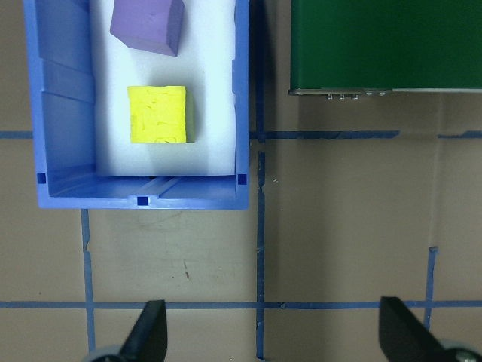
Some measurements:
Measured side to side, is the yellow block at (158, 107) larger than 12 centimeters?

No

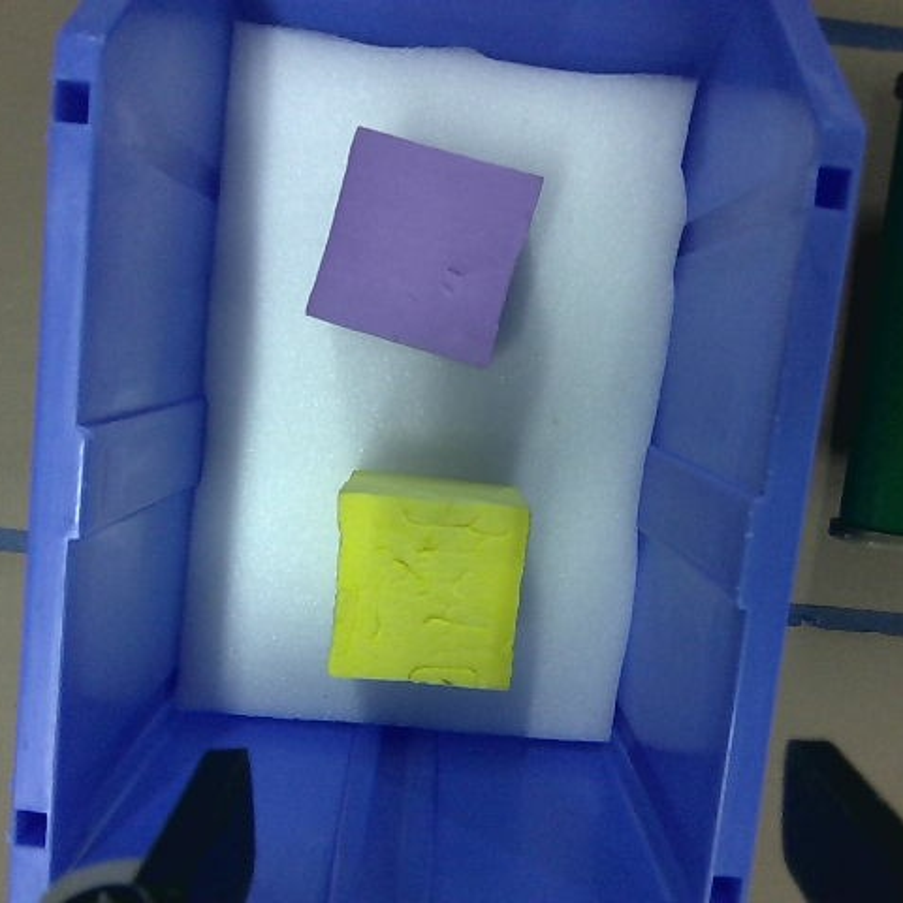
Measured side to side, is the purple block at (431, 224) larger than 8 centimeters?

No

